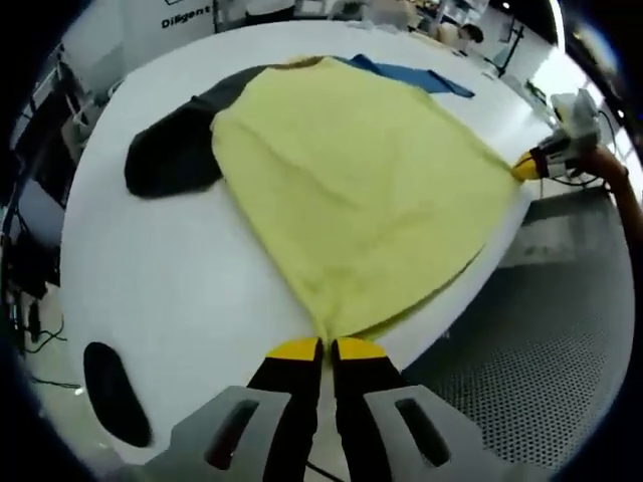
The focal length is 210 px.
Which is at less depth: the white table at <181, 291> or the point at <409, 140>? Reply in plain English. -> Of the two, the white table at <181, 291> and the point at <409, 140>, the one nearest the camera is the white table at <181, 291>.
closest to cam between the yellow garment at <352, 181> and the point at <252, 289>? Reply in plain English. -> In this photo, of the yellow garment at <352, 181> and the point at <252, 289>, the one closer to the camera is the point at <252, 289>.
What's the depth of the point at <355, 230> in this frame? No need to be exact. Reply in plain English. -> Along the camera's viewing axis, the point at <355, 230> is 16 cm out.
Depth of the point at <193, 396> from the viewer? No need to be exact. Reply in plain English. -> As far as I can tell, the point at <193, 396> is 10 cm from the camera.
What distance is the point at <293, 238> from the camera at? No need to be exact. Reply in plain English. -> Along the camera's viewing axis, the point at <293, 238> is 16 cm out.
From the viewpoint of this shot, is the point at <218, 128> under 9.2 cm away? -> no
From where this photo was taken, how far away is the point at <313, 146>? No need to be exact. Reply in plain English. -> The range from the camera to the point at <313, 146> is 20 cm.
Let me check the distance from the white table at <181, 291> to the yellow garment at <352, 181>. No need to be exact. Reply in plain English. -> Straight-line distance, the white table at <181, 291> to the yellow garment at <352, 181>: 17 cm.
